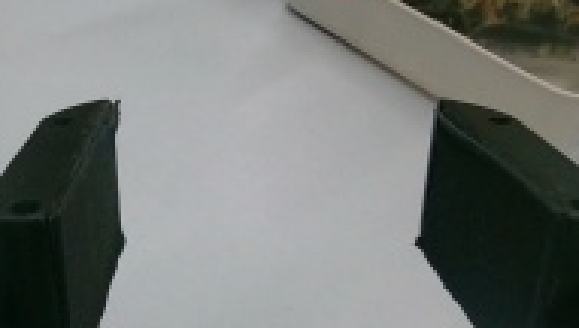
Which one is less deep in the scene, pixel x=222, y=92 or pixel x=453, y=326? Use a full sentence.
Between pixel x=222, y=92 and pixel x=453, y=326, the one that comes first in depth is pixel x=453, y=326.
Work out how far pixel x=510, y=247 is from the camera's viewpoint. In mm, please. Use a full sentence.
Pixel x=510, y=247 lies at roughly 89 mm from the camera.
Say the depth of pixel x=319, y=101. In mm, please. Use a full sentence.
The z-distance from the camera to pixel x=319, y=101 is 399 mm.
What's the 3D distance pixel x=547, y=126 to pixel x=359, y=80, in mm? Use a full sentence.
The direct distance between pixel x=547, y=126 and pixel x=359, y=80 works out to 114 mm.
